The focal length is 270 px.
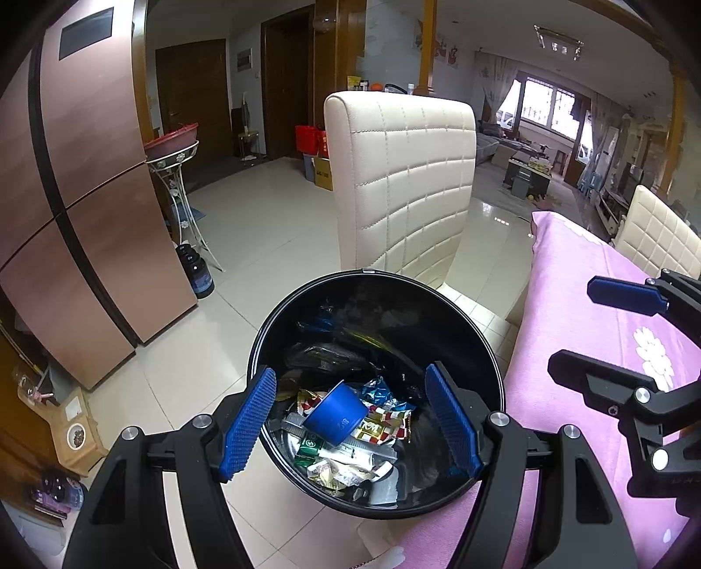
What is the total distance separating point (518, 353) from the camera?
25.2 centimetres

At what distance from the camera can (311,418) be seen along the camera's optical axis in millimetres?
290

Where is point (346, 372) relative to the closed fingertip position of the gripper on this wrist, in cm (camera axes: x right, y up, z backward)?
(-0.6, -7.0, -23.9)

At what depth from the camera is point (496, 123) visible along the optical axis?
416.3cm

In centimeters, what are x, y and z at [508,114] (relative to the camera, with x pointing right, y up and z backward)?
(326.4, 381.5, -388.9)

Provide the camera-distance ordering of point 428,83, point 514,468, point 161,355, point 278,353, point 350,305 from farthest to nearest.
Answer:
point 428,83
point 161,355
point 350,305
point 278,353
point 514,468

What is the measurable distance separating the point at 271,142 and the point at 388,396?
11.632 feet

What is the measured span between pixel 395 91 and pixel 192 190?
7.854 ft

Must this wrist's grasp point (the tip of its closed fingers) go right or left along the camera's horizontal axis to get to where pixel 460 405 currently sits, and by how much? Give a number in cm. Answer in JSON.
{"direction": "right", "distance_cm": 3.8}

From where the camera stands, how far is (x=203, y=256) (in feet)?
5.008

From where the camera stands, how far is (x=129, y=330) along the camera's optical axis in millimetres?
954

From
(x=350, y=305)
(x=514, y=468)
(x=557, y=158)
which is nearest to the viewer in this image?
(x=514, y=468)

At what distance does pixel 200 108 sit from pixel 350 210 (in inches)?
153.70

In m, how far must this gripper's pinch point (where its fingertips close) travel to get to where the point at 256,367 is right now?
0.083

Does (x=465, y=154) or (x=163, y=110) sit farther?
(x=163, y=110)

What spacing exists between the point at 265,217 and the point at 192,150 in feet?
3.065

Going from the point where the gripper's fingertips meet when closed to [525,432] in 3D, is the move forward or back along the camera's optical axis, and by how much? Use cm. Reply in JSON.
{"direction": "back", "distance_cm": 6.8}

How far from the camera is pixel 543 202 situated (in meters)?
2.475

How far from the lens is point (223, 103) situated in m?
2.773

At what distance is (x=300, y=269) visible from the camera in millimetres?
1508

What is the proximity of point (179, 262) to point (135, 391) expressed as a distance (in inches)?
25.48

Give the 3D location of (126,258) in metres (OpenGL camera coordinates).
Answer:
(-0.925, 0.161, -0.816)

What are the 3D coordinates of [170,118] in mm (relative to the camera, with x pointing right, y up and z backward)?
(-2340, 2328, -2318)

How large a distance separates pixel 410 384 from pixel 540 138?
6.202 m

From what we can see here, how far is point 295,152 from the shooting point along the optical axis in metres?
3.245
